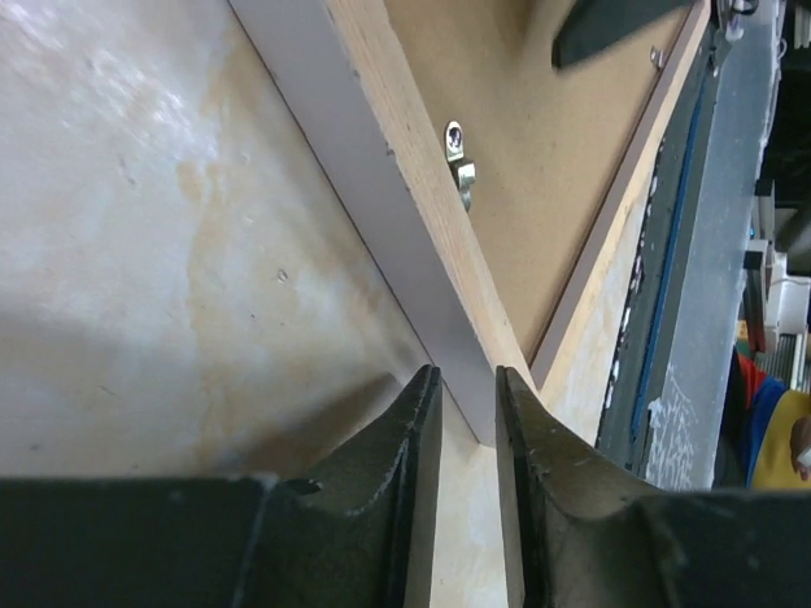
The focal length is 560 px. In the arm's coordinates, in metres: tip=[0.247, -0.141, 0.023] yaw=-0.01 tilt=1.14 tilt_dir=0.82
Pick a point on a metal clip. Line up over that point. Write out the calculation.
Metal clip: pixel (458, 149)
Spot straight below the gripper: (469, 383)
Error right in the image ≈ 0.013 m
Error up in the image ≈ 0.063 m
Image right, in the arm's axes = (cos(yaw), sin(yaw)) = (cos(-0.01), sin(-0.01)) = (1.000, -0.010)
Image up, in the arm's axes = (-sin(yaw), cos(yaw)) = (0.010, 1.000)
Move = error right × image right + error up × image up = 0.013 × (1.000, -0.010) + 0.063 × (0.010, 1.000) = (0.014, 0.063) m
New position = tip + move = (0.247, -0.141) + (0.014, 0.063) = (0.261, -0.078) m
Length of the move = √(0.014² + 0.063²) = 0.065 m
Already lined up (within 0.02 m)? 0.065 ≥ 0.02, so no
